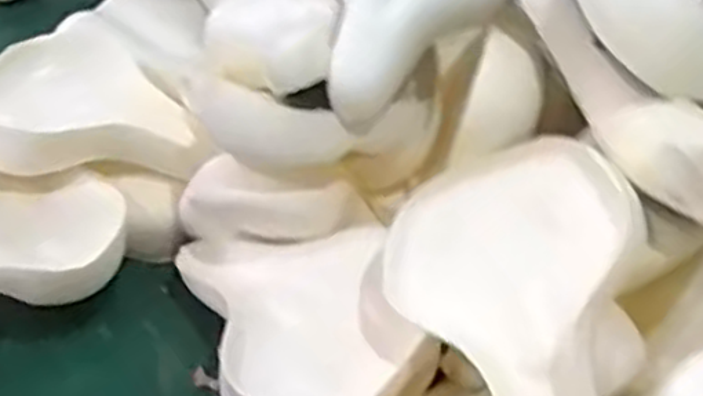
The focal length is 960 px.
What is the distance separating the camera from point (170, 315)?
898 millimetres

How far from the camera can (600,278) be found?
0.65m

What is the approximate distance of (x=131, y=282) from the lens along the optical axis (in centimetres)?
92.9

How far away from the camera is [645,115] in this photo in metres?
0.67

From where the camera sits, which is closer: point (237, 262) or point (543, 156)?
point (543, 156)

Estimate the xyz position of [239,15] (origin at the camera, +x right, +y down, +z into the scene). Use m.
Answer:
(-0.106, -0.172, 0.892)

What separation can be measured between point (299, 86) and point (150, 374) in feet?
1.01

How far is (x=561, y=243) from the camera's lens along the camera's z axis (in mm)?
661

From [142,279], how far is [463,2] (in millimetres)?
406

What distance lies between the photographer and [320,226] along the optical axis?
0.83 metres

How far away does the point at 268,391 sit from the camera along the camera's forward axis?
2.469ft

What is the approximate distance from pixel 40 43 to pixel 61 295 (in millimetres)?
292

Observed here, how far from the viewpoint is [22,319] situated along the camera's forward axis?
0.90m

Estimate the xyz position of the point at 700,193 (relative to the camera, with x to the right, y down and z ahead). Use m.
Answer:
(0.239, -0.003, 0.658)

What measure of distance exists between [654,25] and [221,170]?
0.38 metres

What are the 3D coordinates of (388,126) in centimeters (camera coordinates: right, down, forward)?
(3.0, -6.1, 80.4)

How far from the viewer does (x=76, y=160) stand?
877 millimetres

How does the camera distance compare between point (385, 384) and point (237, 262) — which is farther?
point (237, 262)

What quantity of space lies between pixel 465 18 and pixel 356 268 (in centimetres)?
22.8

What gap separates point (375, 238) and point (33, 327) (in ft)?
1.09
